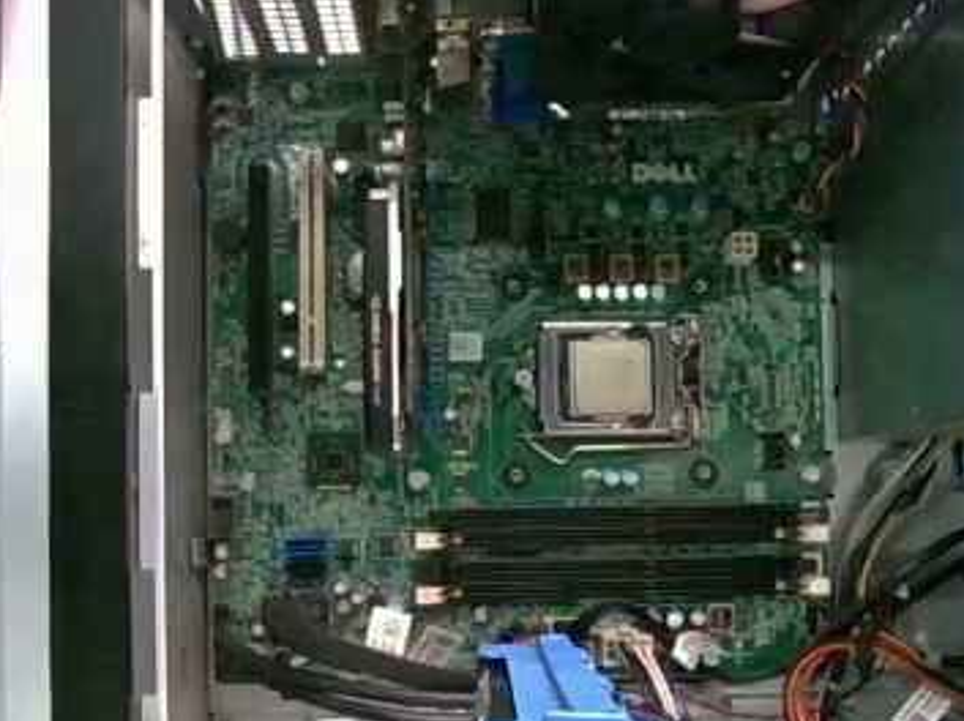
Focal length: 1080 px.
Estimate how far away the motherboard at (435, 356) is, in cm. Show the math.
Physical span ≈ 24.1 cm
Edge pixels: (214, 356), (820, 356)
Span in pixels = 820 - 214 = 606 px
Distance = focal length × physical span / span in pixels = 1080 × 24.1 / 606 = 43.0 cm
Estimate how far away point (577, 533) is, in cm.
42.4
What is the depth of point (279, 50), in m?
0.411
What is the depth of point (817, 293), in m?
0.437
